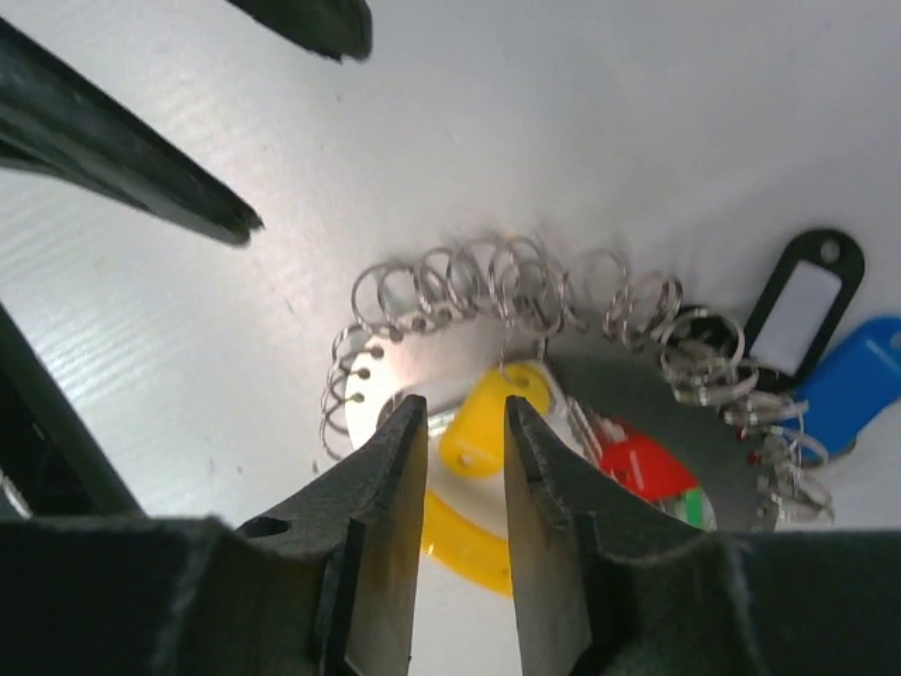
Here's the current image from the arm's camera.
Q: lateral offset of the blue-capped key at (866,373) from the end effector's fingertips. (in centimetres) Answer in a sentence.
Answer:
Laterally, the blue-capped key at (866,373) lies away from the gripper tips by 11.5 cm right.
How far away from the viewer does the yellow-capped key at (472,442) sit in centimetres? Answer in a sentence.
Answer:
The yellow-capped key at (472,442) has a depth from the camera of 18.7 cm.
How far forward along the approach axis does the blue-capped key at (866,373) sit relative to the gripper's fingertips in centimetres? Answer in a sentence.
Answer:
Along the tool axis, the blue-capped key at (866,373) sits beyond the tool tip by 1.9 cm.
Is the arm lined up on the yellow-capped key at (472,442), give or take 5 cm?
Answer:
Yes
